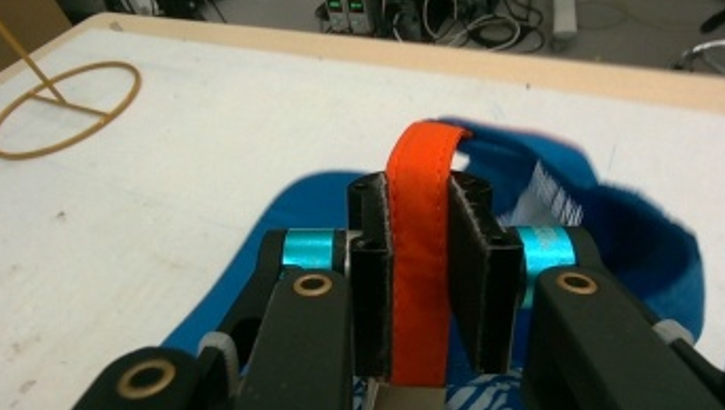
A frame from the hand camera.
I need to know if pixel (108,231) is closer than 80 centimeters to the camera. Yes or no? Yes.
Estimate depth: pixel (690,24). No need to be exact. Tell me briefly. From the viewpoint of this photo, pixel (690,24) is 142 centimeters away.
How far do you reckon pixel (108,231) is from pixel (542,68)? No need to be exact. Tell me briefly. Straight-line distance, pixel (108,231) to pixel (542,68): 37 centimeters.
